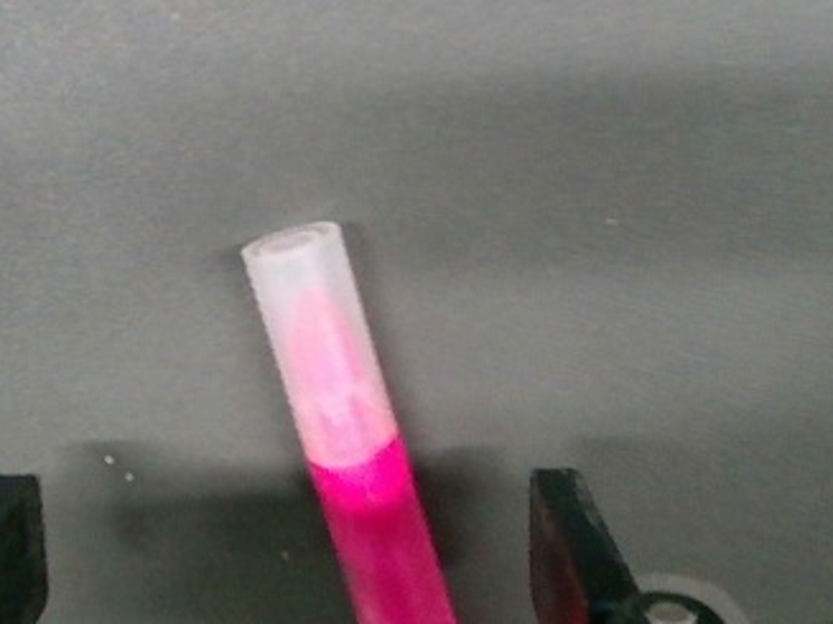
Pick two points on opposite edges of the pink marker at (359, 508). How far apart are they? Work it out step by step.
Physical size ≈ 1.5 cm
Opposite edges: (326, 519), (416, 491)
Size in the image = sqrt((416 - 326)^2 + (519 - 491)^2) = 94 px
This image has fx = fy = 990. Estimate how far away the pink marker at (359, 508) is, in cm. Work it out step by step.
Depth = focal length * physical size / size in the image = 990 * 1.5 / 94 = 15.8 cm
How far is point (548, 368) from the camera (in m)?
0.159
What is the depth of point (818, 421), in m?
0.160
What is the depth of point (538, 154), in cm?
15.2
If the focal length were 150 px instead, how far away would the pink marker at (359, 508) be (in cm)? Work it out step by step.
Depth = focal length * physical size / size in the image = 150 * 1.5 / 94 = 2.4 cm
